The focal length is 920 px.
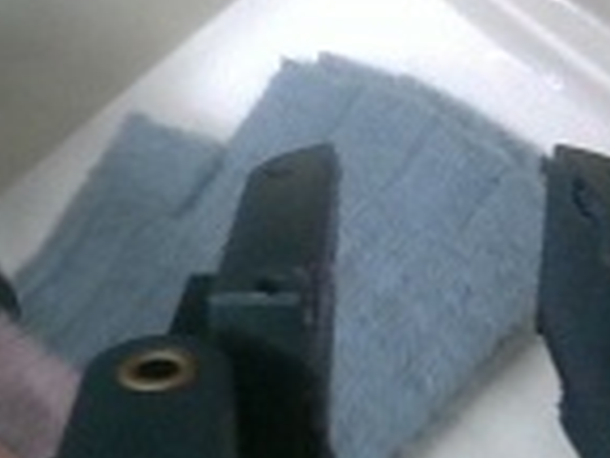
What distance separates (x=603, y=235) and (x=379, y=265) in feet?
0.40

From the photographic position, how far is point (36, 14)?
0.789 feet

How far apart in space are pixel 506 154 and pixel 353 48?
0.07m

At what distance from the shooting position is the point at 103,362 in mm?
74

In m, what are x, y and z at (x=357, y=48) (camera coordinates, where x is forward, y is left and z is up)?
(0.258, -0.015, 0.051)

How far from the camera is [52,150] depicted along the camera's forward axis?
0.27 meters

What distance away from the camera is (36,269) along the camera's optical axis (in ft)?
0.73

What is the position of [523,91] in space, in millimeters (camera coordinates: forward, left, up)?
(238, -57, 36)

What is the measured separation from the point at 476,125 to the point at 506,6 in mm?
51

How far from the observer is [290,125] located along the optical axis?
23.0 cm

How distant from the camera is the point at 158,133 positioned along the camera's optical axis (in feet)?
0.77

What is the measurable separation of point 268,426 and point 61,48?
0.20 meters

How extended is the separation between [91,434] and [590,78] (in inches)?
7.79

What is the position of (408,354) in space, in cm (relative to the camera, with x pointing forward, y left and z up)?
(19.8, -2.2, -2.6)

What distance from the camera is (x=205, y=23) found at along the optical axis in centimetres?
27.6

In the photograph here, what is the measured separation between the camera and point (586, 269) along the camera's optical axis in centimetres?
8.8

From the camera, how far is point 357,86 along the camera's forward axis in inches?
9.12
